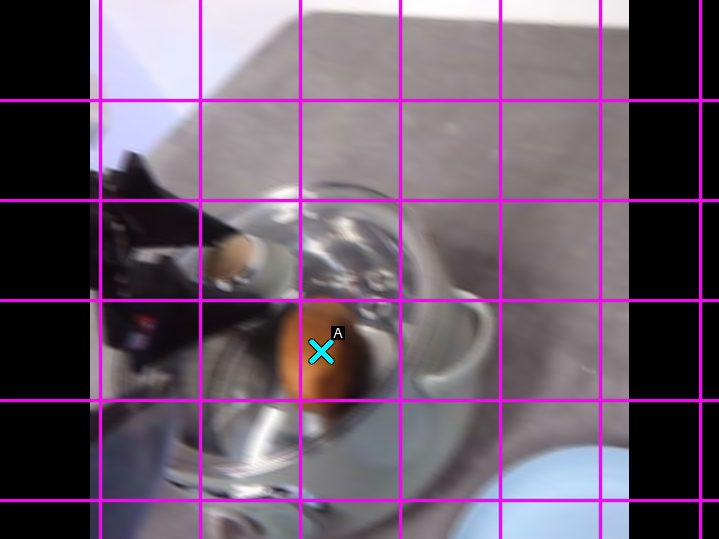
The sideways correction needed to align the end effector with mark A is 59 mm to the left.
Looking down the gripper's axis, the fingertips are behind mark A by 288 mm.
